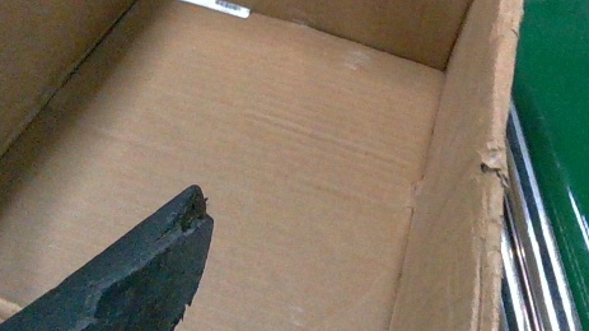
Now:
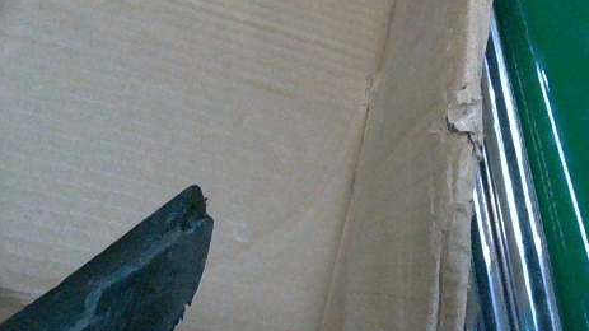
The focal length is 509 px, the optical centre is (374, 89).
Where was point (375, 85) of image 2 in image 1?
[419, 190]
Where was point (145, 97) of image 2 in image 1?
[223, 193]
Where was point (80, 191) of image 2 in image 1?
hidden
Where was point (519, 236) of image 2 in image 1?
out of view
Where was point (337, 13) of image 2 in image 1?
[385, 129]
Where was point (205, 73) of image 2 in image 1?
[273, 175]
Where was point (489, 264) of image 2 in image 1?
out of view
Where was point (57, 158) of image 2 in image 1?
hidden
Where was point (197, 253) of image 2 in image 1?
on the gripper
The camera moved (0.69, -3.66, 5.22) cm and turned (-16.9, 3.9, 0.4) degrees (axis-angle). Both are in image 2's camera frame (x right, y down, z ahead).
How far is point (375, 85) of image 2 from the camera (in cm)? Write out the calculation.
Match in image 1: (419, 190)
Lens distortion: small
With the camera's turn undone = (419, 190) rotated by (16.9, -3.9, -0.4) degrees = (384, 38)
Disparity in y = 38 - 85 = -47 px
Pixels from centre = 38 - 89 = -51 px
Depth = (focal length × move down - pixels from centre × move ahead) / disparity = (509 × (-3.66) - (-51) × 5.22) / (-47) = (-1862.94 - (-266.22)) / (-47) = -1596.72 / (-47) = 34.0 cm
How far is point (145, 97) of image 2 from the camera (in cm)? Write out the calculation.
Match in image 1: (223, 193)
Lens distortion: small
With the camera's turn undone = (223, 193) rotated by (16.9, -3.9, -0.4) degrees = (187, 43)
Disparity in y = 43 - 97 = -54 px
Pixels from centre = 43 - 89 = -46 px
Depth = (focal length × move down - pixels from centre × move ahead) / disparity = (509 × (-3.66) - (-46) × 5.22) / (-54) = (-1862.94 - (-240.12)) / (-54) = -1622.82 / (-54) = 30.1 cm
